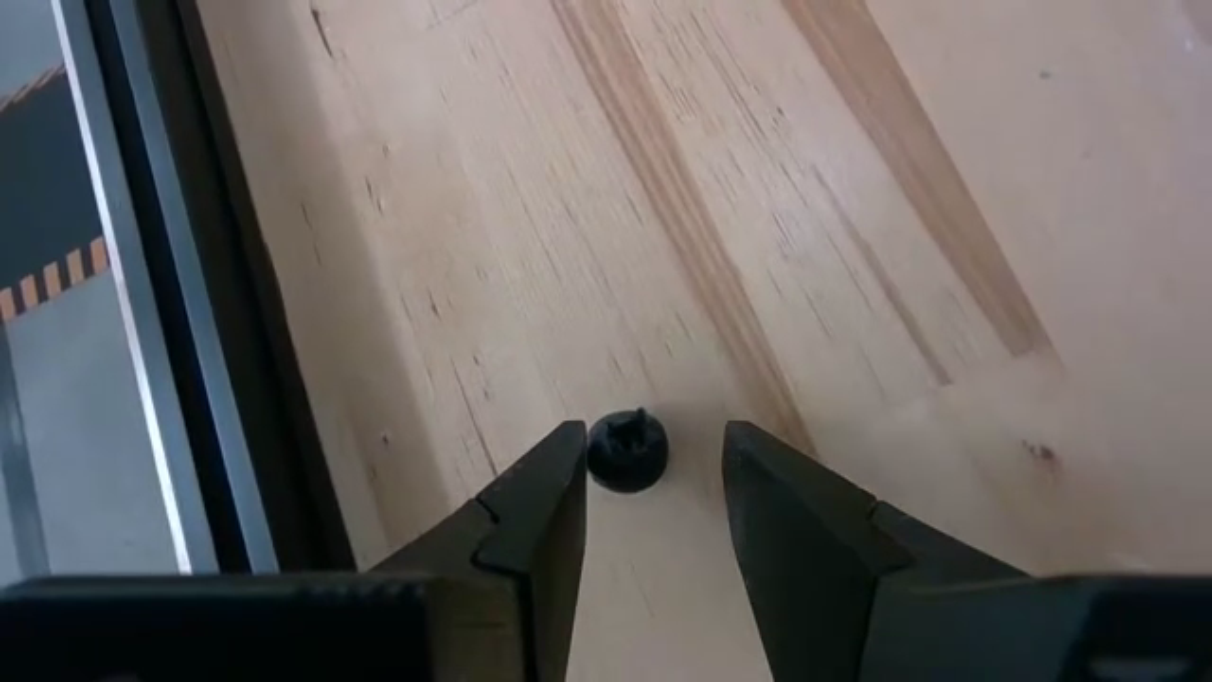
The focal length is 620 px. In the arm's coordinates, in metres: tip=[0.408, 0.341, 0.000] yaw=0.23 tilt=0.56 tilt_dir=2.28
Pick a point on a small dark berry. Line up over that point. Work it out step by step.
Small dark berry: at (625, 451)
Spot straight below the gripper: (667, 453)
Error right in the picture ~ -0.007 m
Error up in the picture ~ 0.000 m
Picture right, in the arm's axes = (cos(yaw), sin(yaw)) = (cos(0.23), sin(0.23)) = (0.974, 0.228)
Picture up, in the arm's axes = (-sin(yaw), cos(yaw)) = (-0.228, 0.974)
Move = error right * picture right + error up * picture up = -0.007 * (0.974, 0.228) + 0.000 * (-0.228, 0.974) = (-0.007, -0.002) m
Target = tip + move = (0.408, 0.341) + (-0.007, -0.002) = (0.401, 0.339) m
Distance to move = sqrt((-0.007)**2 + (-0.002)**2) = 0.007 m
Lined up before moving (within 0.02 m)? 0.007 < 0.02, so yes
